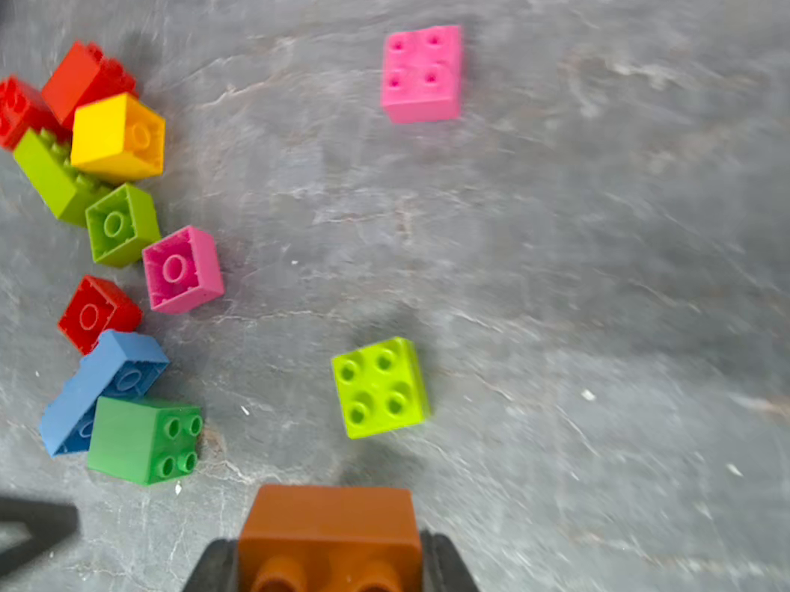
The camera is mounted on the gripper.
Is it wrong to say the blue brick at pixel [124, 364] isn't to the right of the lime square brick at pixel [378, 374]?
No
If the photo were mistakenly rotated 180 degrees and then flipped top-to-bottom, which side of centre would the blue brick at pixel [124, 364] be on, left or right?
Right
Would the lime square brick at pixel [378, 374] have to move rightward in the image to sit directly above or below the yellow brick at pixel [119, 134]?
No
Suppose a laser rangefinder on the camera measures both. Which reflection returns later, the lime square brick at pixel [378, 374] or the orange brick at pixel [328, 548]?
The lime square brick
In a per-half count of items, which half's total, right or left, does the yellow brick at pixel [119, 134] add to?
Left
